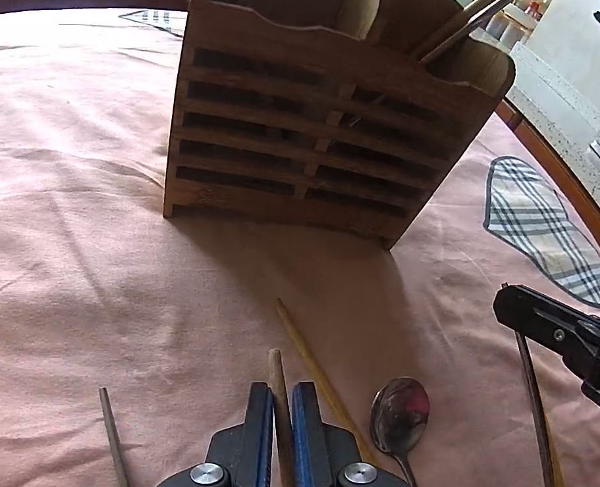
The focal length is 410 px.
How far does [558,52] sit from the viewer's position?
83.6cm

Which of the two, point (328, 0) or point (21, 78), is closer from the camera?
point (328, 0)

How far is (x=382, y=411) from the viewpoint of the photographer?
18.1 centimetres

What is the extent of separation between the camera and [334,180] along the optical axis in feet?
0.754

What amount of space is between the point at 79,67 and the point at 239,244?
0.792 feet

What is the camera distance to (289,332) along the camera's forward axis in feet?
0.678

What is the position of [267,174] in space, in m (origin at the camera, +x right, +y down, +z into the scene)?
(-0.017, -0.037, 0.220)

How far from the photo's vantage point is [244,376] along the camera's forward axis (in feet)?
0.601

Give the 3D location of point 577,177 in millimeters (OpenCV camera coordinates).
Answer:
(413, -111, 511)

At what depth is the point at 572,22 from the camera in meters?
0.776

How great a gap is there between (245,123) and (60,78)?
0.711 feet

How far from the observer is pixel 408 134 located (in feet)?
0.689

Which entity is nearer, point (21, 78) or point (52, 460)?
point (52, 460)

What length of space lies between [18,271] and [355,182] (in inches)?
7.42

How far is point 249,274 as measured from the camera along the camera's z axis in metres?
0.222

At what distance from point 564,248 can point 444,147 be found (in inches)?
10.79

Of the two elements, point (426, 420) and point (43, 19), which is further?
point (43, 19)

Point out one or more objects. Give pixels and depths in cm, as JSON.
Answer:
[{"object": "dark stick", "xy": [114, 447], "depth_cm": 13.9}, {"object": "metal spoon", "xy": [397, 420], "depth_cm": 18.1}, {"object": "slatted wooden utensil holder", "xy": [315, 137], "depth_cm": 20.7}]
